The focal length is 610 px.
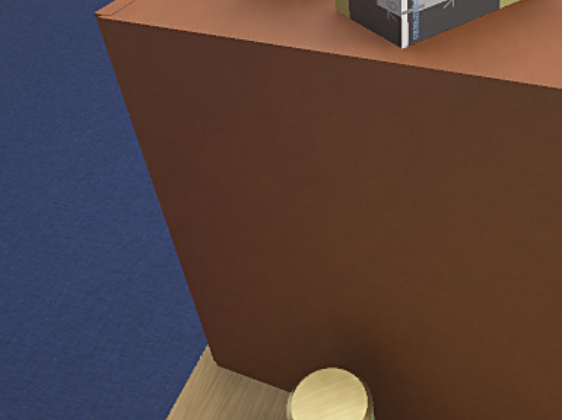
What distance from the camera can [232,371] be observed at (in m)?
0.66

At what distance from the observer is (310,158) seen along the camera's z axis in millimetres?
395

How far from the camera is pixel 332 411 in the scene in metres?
0.47

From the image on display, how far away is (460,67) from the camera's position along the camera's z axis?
0.992 feet

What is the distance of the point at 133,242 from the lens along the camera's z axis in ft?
6.84

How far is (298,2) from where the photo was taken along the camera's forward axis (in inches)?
15.16

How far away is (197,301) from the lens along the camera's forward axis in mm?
594

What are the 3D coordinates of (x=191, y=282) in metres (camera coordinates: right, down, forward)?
(-0.078, 0.063, 0.576)

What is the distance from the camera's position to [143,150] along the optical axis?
483mm

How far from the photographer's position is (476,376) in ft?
1.53
